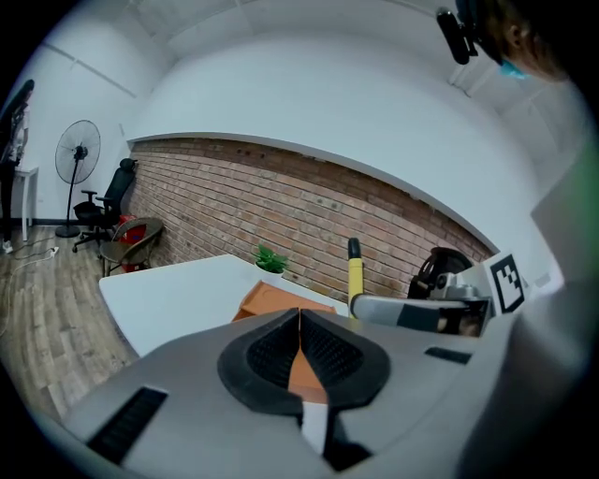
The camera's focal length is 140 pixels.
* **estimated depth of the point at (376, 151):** 61.3 cm
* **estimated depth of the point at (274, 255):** 53.2 cm
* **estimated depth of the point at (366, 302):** 11.9 cm
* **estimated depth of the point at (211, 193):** 89.3 cm
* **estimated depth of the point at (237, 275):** 54.1 cm
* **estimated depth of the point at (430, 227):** 70.1 cm
